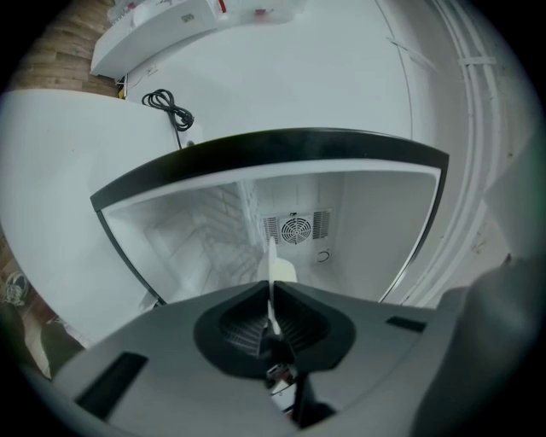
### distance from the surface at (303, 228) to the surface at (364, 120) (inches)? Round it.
26

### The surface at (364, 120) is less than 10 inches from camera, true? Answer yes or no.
No

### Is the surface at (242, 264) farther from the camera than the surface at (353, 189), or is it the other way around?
surface at (242, 264)

